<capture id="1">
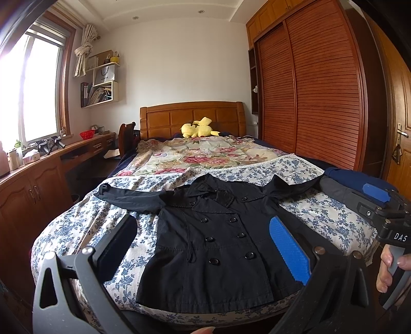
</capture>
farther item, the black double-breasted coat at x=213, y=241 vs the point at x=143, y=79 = point at x=143, y=79
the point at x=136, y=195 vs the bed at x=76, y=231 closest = bed at x=76, y=231
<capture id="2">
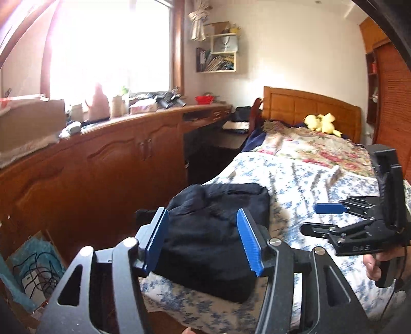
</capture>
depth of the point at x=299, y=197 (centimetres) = 47.4
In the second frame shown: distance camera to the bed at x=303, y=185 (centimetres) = 54.9
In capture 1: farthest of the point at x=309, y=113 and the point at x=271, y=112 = point at x=271, y=112
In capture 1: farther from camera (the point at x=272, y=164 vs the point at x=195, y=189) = point at x=272, y=164
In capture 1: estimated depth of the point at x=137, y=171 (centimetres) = 106.8
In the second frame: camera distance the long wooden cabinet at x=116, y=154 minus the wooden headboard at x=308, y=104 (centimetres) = -91.5
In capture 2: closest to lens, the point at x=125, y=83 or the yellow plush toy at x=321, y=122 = point at x=125, y=83
